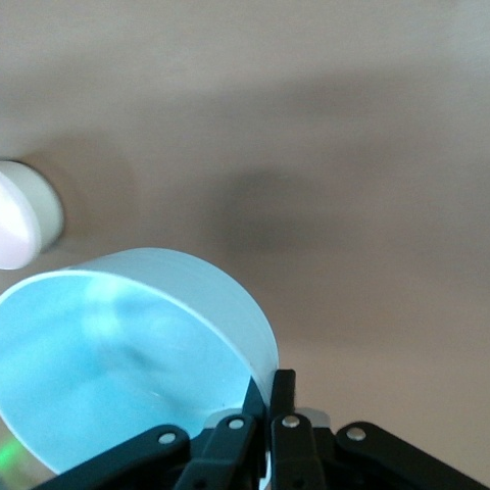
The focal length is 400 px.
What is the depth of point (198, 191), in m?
0.381
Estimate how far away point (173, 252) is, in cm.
15.3
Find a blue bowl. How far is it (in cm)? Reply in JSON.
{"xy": [114, 357], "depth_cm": 18.5}
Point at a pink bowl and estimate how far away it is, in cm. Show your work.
Location: (1, 209)
Edges: (17, 162), (17, 268)
Size in pixels = 268 - 162 = 106 px
Real size: about 11.1 cm
Depth = focal length * real size / size in pixels = 400 * 11.1 / 106 = 41.9 cm
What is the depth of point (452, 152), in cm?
29.8
